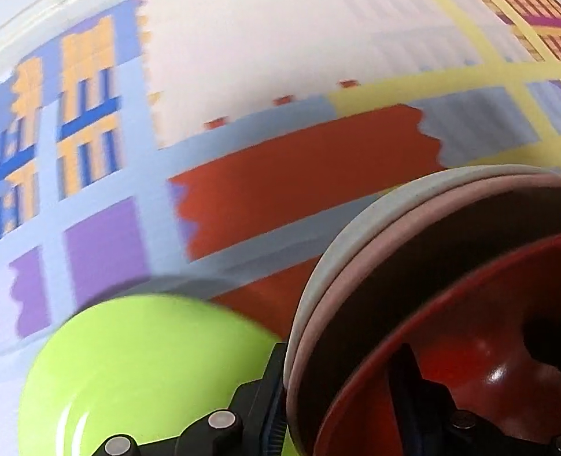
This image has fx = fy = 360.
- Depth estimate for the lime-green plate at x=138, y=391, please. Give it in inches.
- approximately 6.5 inches
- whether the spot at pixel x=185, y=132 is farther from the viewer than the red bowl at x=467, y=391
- yes
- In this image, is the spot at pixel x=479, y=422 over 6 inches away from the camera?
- no
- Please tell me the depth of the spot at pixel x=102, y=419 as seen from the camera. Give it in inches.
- approximately 6.5 inches
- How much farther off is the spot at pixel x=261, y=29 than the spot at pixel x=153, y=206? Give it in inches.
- approximately 1.8 inches
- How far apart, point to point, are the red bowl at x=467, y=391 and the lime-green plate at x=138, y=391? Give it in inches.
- approximately 6.5 inches
